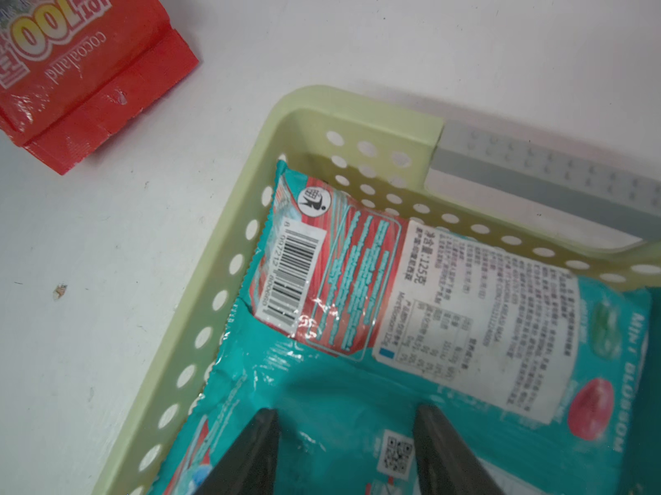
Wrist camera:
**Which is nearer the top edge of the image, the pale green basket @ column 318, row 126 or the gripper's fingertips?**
The pale green basket @ column 318, row 126.

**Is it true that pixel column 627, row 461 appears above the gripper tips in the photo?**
No.

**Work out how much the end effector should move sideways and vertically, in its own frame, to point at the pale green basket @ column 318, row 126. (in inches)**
0.4 inches to the left, 3.2 inches up.

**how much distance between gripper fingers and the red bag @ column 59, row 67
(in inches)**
Approx. 10.1 inches.

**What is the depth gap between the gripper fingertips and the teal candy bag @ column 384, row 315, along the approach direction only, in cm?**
Approx. 1.8 centimetres.

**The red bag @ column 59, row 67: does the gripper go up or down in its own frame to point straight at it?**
Up.

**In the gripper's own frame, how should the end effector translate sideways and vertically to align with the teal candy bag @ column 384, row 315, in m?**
0.015 metres to the right, 0.027 metres up.

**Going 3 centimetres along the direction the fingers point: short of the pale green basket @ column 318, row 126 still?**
Yes.

